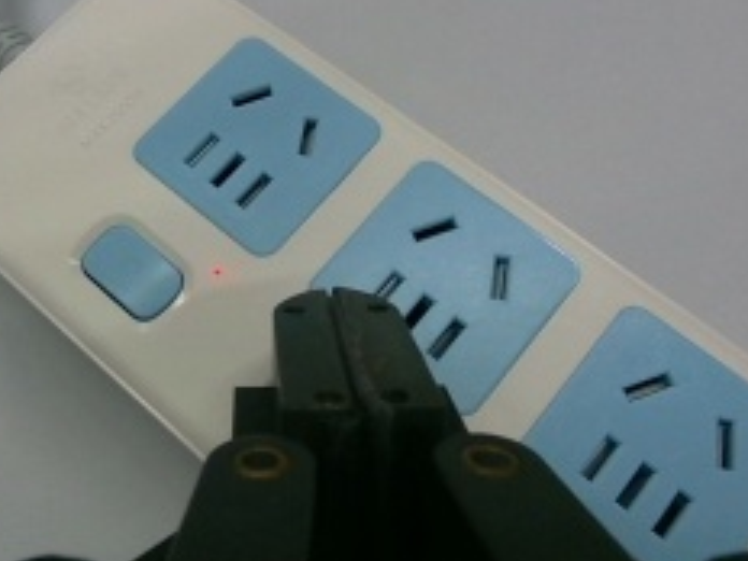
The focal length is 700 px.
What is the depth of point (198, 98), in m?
0.131
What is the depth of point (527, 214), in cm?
12.0
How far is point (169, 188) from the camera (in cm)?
12.5
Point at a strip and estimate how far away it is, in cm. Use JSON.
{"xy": [59, 120], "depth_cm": 13.2}
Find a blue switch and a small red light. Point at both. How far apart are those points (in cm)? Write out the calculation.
Blue switch: at (133, 269), depth ≈ 12.1 cm
Small red light: at (217, 269), depth ≈ 12.0 cm
Gap in the image plane ≈ 1.5 cm
Depth gap = 12.1 - 12.0 = 0.1 cm
Straight-line distance = sqrt(gap in the image plane^2 + depth gap^2) = sqrt(1.5^2 + 0.1^2) = 1.5 cm
